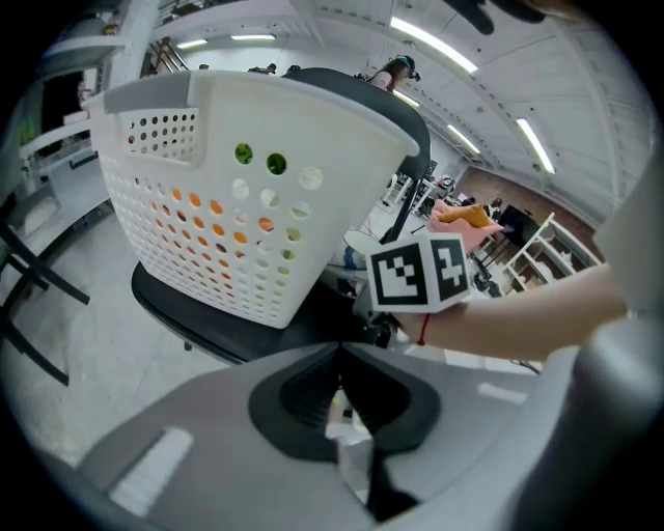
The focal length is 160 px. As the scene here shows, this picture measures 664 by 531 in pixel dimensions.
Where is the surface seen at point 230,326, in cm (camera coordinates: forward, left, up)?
(14.8, 11.7, -6.7)

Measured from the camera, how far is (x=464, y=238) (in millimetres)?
1452

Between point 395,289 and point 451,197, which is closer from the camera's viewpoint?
point 395,289

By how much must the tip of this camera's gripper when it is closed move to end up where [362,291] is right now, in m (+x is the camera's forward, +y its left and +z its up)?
(0.078, -0.024, 0.021)

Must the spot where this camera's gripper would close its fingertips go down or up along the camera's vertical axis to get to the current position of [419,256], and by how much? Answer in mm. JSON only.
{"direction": "up", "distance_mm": 61}

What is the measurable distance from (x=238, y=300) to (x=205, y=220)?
0.276ft

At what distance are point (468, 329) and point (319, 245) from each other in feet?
0.521

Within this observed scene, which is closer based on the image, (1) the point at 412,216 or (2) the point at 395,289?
(2) the point at 395,289

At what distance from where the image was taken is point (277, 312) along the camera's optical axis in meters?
0.143

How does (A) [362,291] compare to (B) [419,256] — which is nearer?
(B) [419,256]

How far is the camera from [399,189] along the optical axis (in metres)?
3.481

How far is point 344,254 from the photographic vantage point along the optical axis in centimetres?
23.5

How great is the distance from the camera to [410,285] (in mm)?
127

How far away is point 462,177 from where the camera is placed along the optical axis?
14.814 feet

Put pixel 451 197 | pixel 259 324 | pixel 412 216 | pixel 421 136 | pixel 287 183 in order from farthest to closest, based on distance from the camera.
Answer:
1. pixel 451 197
2. pixel 412 216
3. pixel 421 136
4. pixel 259 324
5. pixel 287 183

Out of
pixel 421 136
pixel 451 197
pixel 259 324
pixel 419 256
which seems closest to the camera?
pixel 419 256

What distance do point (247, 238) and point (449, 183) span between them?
4.254 metres

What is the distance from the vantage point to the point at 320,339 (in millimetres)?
187

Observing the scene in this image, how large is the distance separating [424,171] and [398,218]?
0.127m

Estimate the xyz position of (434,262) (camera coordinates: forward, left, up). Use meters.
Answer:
(0.114, -0.078, 0.002)

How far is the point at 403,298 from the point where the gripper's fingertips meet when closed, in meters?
0.061

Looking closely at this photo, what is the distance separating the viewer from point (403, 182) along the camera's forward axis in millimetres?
3206

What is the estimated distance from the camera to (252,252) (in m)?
0.090

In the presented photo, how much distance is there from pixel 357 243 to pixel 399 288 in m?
0.119

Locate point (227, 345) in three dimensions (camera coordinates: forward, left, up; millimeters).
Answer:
(134, 114, -84)

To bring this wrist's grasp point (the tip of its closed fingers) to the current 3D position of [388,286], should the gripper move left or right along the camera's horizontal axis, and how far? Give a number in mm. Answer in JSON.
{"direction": "right", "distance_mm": 42}

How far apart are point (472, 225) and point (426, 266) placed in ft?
6.220
